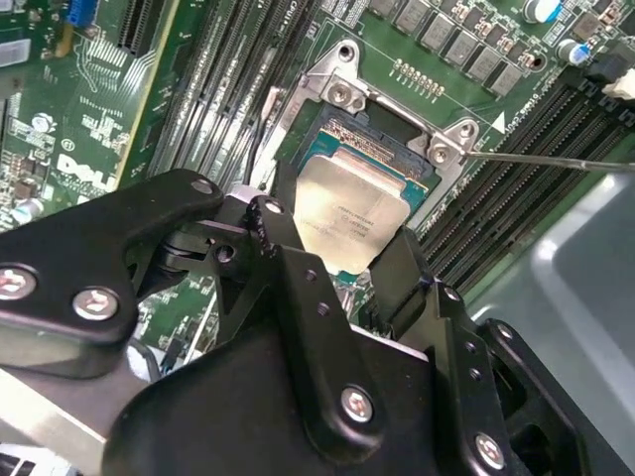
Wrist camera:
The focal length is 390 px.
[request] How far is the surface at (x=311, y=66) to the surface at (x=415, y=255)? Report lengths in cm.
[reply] 7.9 cm.
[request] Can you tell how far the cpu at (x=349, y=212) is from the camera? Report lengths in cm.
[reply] 14.4 cm.
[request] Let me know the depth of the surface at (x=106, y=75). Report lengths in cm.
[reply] 14.9 cm.
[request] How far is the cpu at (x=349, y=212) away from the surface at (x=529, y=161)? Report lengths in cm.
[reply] 6.2 cm.
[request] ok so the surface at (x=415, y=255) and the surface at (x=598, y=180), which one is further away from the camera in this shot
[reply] The surface at (x=598, y=180).
